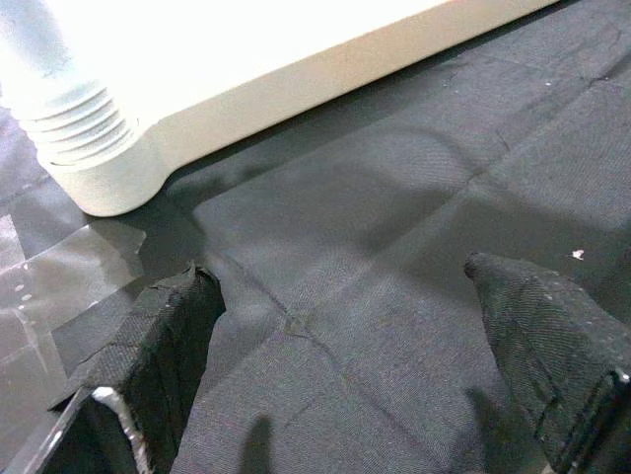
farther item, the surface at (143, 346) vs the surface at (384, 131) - The surface at (384, 131).
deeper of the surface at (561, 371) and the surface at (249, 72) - The surface at (249, 72).
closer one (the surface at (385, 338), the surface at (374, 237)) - The surface at (385, 338).
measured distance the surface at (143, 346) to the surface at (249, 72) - 8.6 inches.
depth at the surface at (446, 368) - 6.2 inches.
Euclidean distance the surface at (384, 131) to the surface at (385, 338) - 5.9 inches.
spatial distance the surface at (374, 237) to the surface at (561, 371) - 5.5 inches.
